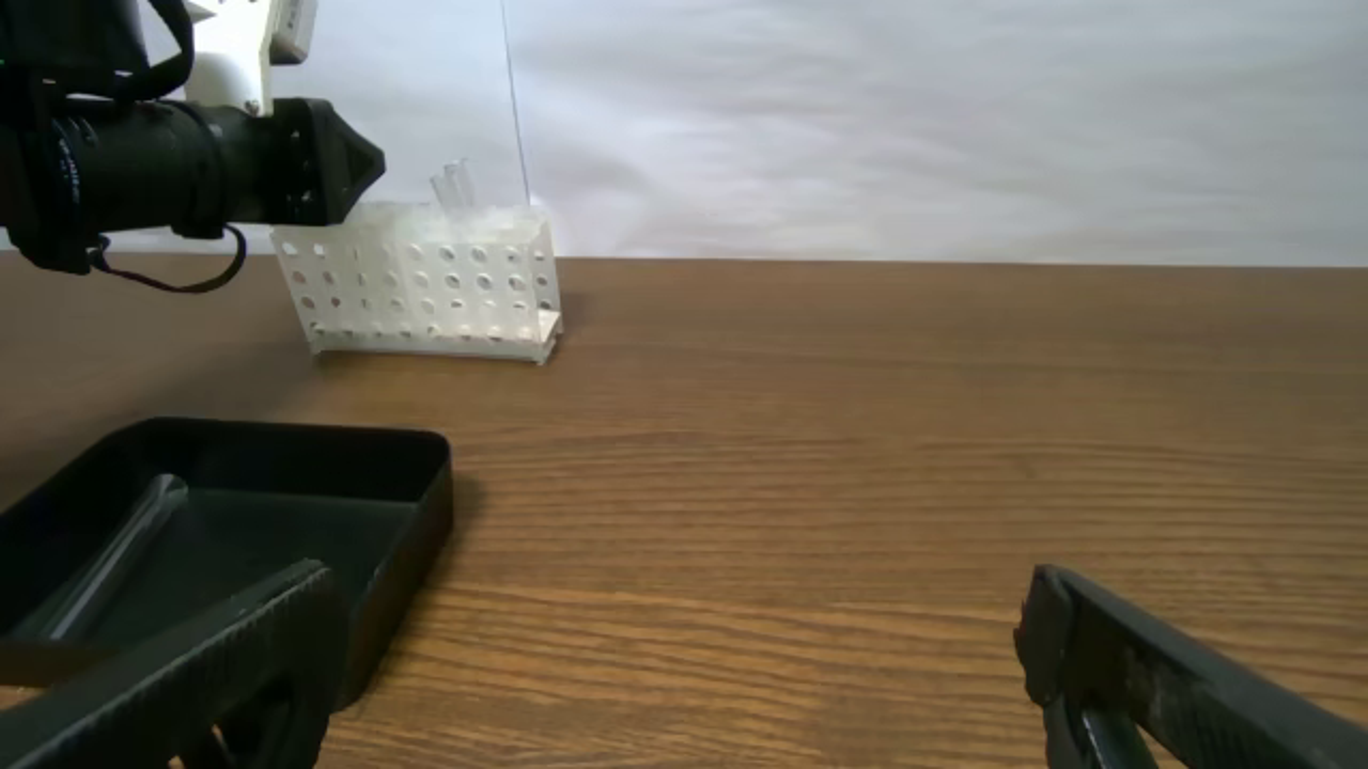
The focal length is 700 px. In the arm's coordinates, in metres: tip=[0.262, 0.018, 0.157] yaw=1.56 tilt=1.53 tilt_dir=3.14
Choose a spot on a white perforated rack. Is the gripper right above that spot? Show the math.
White perforated rack: at (424, 285)
Going straight down, the gripper lands: below the image
Gap right in the image ≈ -0.181 m
Gap up in the image ≈ 0.360 m
Image right, in the arm's axes = (cos(yaw), sin(yaw)) = (cos(1.56), sin(1.56)) = (0.011, 1.000)
Image up, in the arm's axes = (-sin(yaw), cos(yaw)) = (-1.000, 0.011)
Move = gap right × image right + gap up × image up = -0.181 × (0.011, 1.000) + 0.360 × (-1.000, 0.011) = (-0.362, -0.177) m
Target = tip + move = (0.262, 0.018) + (-0.362, -0.177) = (-0.100, -0.159) m
Distance to move = √((-0.362)² + (-0.177)²) = 0.403 m
Lined up (within 0.02 m)? 0.403 ≥ 0.02, so no
